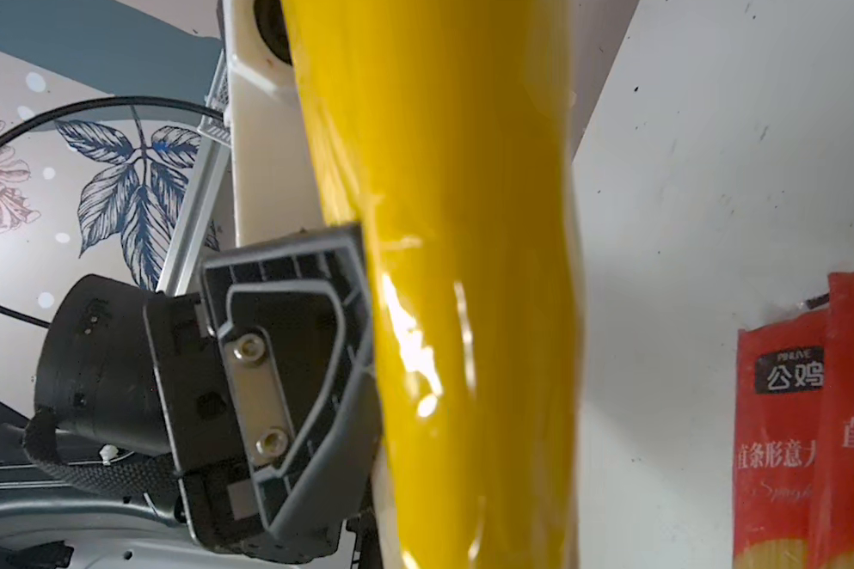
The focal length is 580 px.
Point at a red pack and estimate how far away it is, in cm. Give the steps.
Location: (780, 353)
Edge pixels: (772, 539), (782, 323)
Size in pixels = √((782 − 772)² + (539 − 323)²) = 216 px
True size ≈ 10.0 cm
Depth = focal length × true size ÷ size in pixels = 580 × 10.0 ÷ 216 = 26.9 cm
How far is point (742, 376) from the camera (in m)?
0.309
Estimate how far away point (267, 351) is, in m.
0.135
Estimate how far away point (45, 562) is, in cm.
36.2
